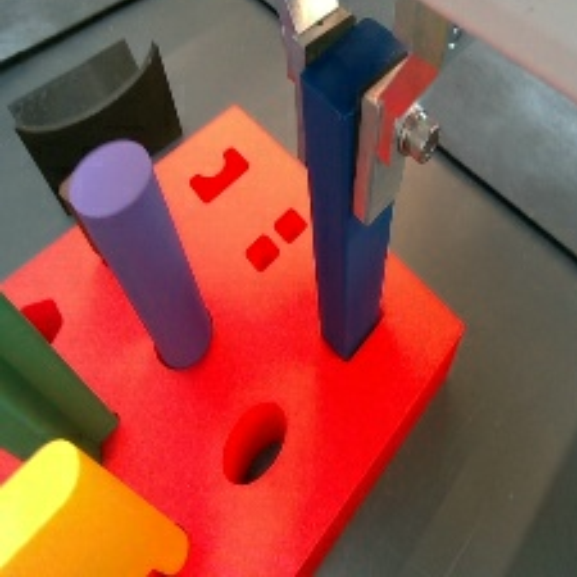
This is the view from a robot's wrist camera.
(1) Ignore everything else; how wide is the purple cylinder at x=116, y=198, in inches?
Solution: about 1.2 in
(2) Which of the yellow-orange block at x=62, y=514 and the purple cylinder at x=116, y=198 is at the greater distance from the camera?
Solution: the purple cylinder
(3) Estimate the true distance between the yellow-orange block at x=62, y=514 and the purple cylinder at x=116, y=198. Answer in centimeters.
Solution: about 8.5 cm
